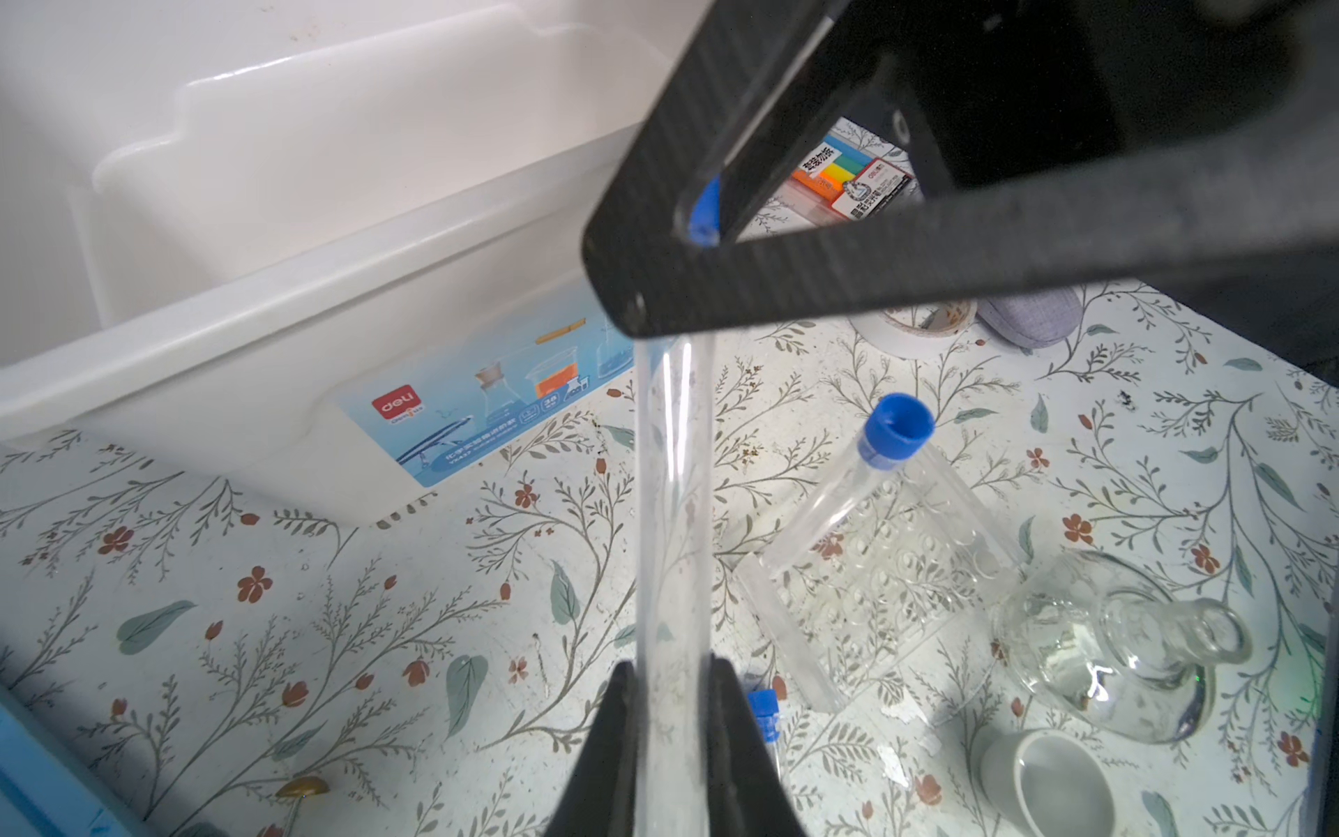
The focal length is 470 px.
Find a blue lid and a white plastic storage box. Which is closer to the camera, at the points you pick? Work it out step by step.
Blue lid: pixel (899, 425), depth ≈ 13.0 cm
White plastic storage box: pixel (300, 187), depth ≈ 29.1 cm
Compare the depths: 13.0 < 29.1
Closer: blue lid
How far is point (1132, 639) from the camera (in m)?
0.203
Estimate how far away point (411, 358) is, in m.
0.180
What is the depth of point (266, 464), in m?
0.176
